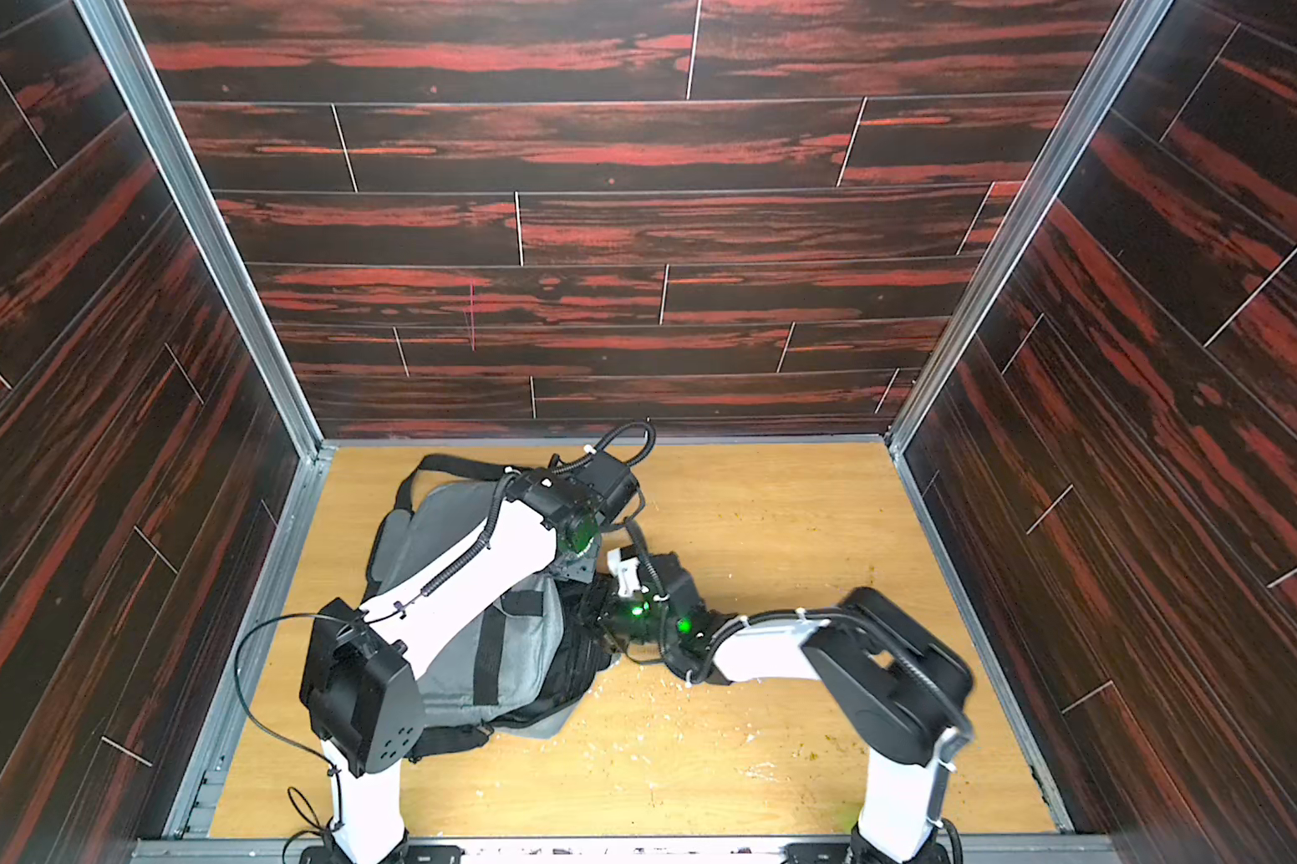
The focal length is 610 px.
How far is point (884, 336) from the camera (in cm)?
106.8
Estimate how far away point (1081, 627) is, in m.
0.813
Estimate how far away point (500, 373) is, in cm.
110.3
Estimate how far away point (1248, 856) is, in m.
0.618
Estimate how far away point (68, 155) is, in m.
0.677
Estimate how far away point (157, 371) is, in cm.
81.4
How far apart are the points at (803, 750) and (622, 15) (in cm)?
95.3
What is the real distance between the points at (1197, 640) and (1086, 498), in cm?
20.6
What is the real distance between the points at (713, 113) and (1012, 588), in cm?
81.6
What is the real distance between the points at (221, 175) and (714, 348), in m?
0.788
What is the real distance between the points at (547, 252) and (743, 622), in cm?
61.7
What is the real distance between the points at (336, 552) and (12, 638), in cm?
49.4
